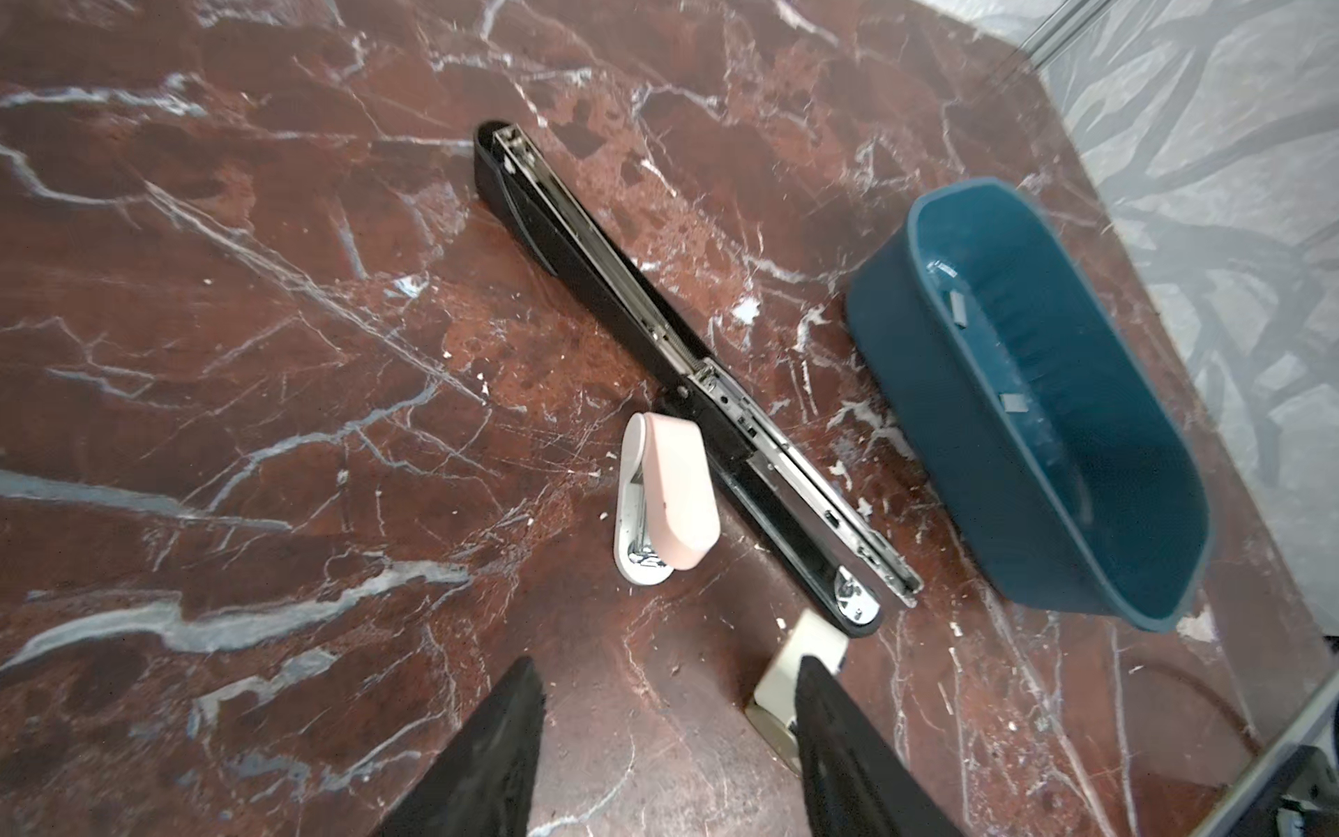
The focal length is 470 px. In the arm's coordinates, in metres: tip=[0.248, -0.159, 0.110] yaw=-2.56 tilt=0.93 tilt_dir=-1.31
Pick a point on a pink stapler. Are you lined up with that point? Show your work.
Pink stapler: at (667, 527)
Where the gripper would land if lowered straight down: (559, 660)
Offset right in the image ≈ 0.025 m
Offset up in the image ≈ 0.040 m
Image right, in the arm's axes = (cos(yaw), sin(yaw)) = (cos(-2.56), sin(-2.56)) = (-0.836, -0.549)
Image up, in the arm's axes = (-sin(yaw), cos(yaw)) = (0.549, -0.836)
Move = offset right * image right + offset up * image up = 0.025 * (-0.836, -0.549) + 0.040 * (0.549, -0.836) = (0.001, -0.047) m
Target = tip + move = (0.248, -0.159) + (0.001, -0.047) = (0.249, -0.206) m
Length of the move = sqrt(0.001^2 + (-0.047)^2) = 0.047 m
Lined up (within 0.02 m)? 0.047 >= 0.02, so no
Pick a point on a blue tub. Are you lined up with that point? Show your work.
Blue tub: at (1043, 437)
Where the gripper would land if lowered straight down: (559, 660)
Offset right in the image ≈ 0.345 m
Offset up in the image ≈ 0.128 m
Image right, in the arm's axes = (cos(yaw), sin(yaw)) = (cos(-2.56), sin(-2.56)) = (-0.836, -0.549)
Image up, in the arm's axes = (-sin(yaw), cos(yaw)) = (0.549, -0.836)
Move = offset right * image right + offset up * image up = 0.345 * (-0.836, -0.549) + 0.128 * (0.549, -0.836) = (-0.218, -0.296) m
Target = tip + move = (0.248, -0.159) + (-0.218, -0.296) = (0.030, -0.455) m
Length of the move = sqrt((-0.218)^2 + (-0.296)^2) = 0.368 m
Lined up (within 0.02 m)? 0.368 >= 0.02, so no
